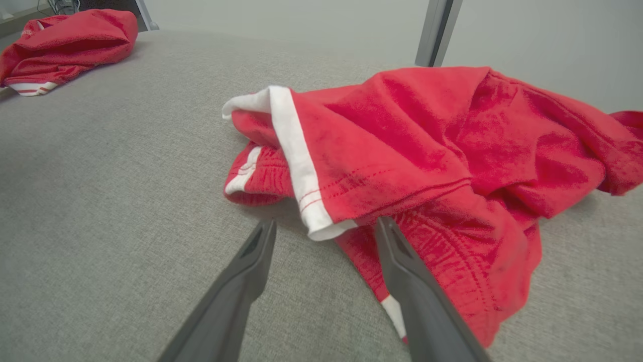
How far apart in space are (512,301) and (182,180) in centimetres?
22.0

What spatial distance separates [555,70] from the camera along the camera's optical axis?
494mm

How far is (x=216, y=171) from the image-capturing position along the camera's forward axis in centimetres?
19.3

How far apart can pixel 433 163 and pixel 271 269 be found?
0.343ft

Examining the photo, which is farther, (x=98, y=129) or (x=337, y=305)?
(x=98, y=129)

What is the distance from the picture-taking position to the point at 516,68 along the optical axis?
52.5 cm

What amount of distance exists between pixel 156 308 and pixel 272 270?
68 mm

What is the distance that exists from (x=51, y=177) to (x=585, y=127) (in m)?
0.400

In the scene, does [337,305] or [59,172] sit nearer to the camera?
[337,305]

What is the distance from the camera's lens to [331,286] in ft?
0.453

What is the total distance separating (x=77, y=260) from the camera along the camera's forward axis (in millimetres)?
160

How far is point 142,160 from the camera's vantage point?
206 millimetres

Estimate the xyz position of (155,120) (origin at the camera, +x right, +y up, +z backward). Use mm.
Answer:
(-162, 78, -238)

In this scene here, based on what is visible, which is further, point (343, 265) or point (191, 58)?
point (191, 58)

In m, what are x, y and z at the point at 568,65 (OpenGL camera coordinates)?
(0.504, 0.275, -0.477)

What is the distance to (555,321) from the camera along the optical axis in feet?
0.407

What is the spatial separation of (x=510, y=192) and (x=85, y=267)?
0.901ft

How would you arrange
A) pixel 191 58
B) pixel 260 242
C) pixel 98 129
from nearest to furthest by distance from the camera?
pixel 260 242 → pixel 98 129 → pixel 191 58

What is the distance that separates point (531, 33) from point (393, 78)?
22.58 inches

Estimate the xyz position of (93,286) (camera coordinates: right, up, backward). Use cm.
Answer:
(-14.2, -5.4, -15.0)

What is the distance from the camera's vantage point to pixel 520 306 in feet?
0.391

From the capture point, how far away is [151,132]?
227mm

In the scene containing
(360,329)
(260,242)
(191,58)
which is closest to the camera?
(260,242)
